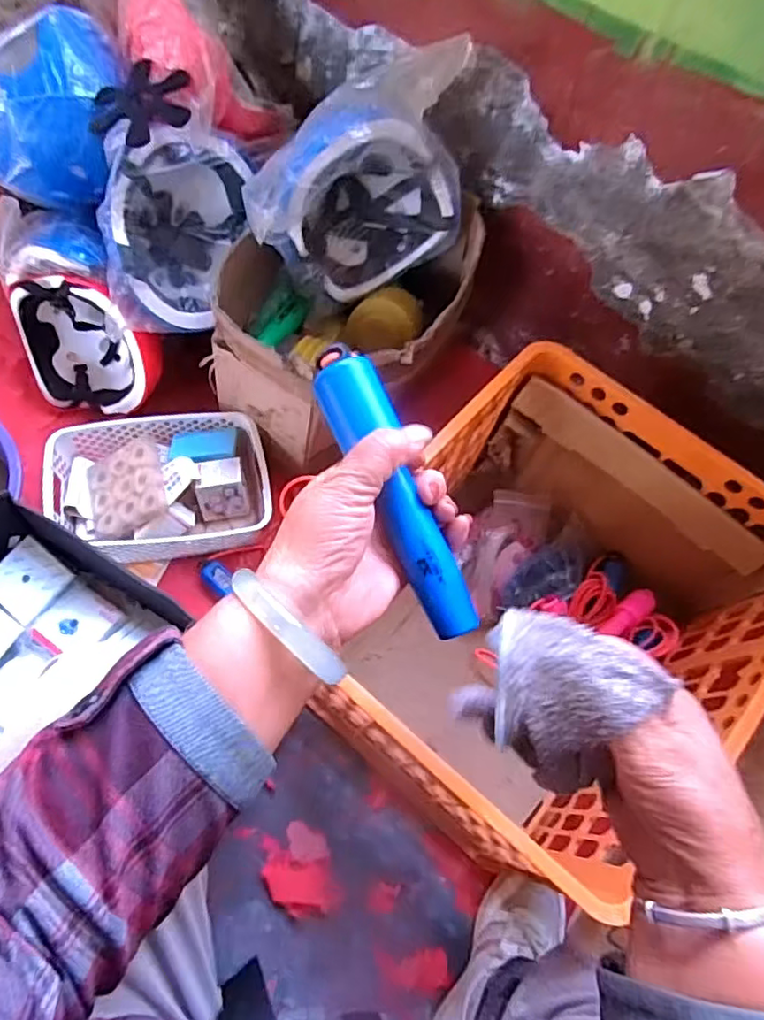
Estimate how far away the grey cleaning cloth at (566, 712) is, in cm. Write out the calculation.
Edges: (505, 611), (645, 723)
True span ≈ 9.3 cm
Span in pixels = √((645 - 505)² + (723 - 611)²) = 179 px
Focal length ≈ 610 px
Distance from the camera = focal length × true span / span in pixels = 610 × 9.3 / 179 = 31.7 cm
